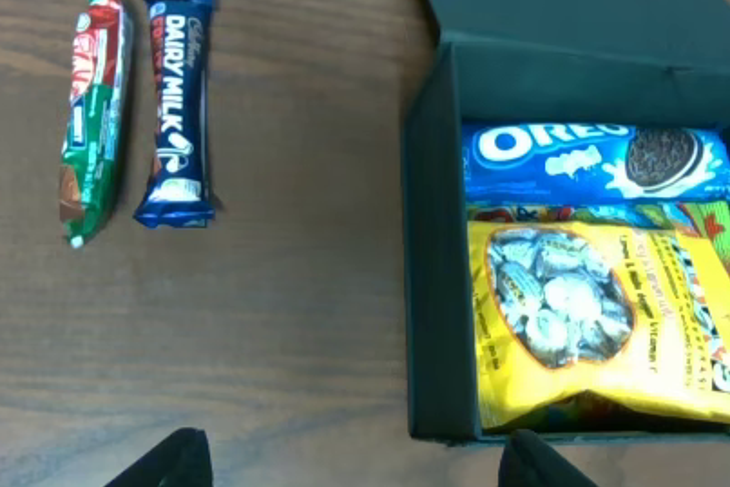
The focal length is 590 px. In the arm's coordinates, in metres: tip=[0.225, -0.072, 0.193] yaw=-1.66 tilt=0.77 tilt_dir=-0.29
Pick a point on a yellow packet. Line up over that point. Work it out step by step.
Yellow packet: at (613, 317)
Going straight down, the gripper lands at: (267, 442)
Error right in the picture ≈ 0.153 m
Error up in the picture ≈ 0.058 m
Picture right, in the arm's axes = (cos(yaw), sin(yaw)) = (cos(-1.66), sin(-1.66)) = (-0.089, -0.996)
Picture up, in the arm's axes = (-sin(yaw), cos(yaw)) = (0.996, -0.089)
Move = error right × picture right + error up × picture up = 0.153 × (-0.089, -0.996) + 0.058 × (0.996, -0.089) = (0.044, -0.158) m
Target = tip + move = (0.225, -0.072) + (0.044, -0.158) = (0.269, -0.230) m
Length of the move = √(0.044² + (-0.158)²) = 0.164 m
Lined up before the move (within 0.02 m)? 0.164 ≥ 0.02, so no
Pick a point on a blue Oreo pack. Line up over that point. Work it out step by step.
Blue Oreo pack: at (569, 163)
Going straight down, the gripper lands at: (267, 442)
Error right in the picture ≈ 0.149 m
Error up in the picture ≈ 0.143 m
Picture right, in the arm's axes = (cos(yaw), sin(yaw)) = (cos(-1.66), sin(-1.66)) = (-0.089, -0.996)
Picture up, in the arm's axes = (-sin(yaw), cos(yaw)) = (0.996, -0.089)
Move = error right × picture right + error up × picture up = 0.149 × (-0.089, -0.996) + 0.143 × (0.996, -0.089) = (0.129, -0.161) m
Target = tip + move = (0.225, -0.072) + (0.129, -0.161) = (0.354, -0.233) m
Length of the move = √(0.129² + (-0.161)²) = 0.206 m
Lined up before the move (within 0.02 m)? 0.206 ≥ 0.02, so no
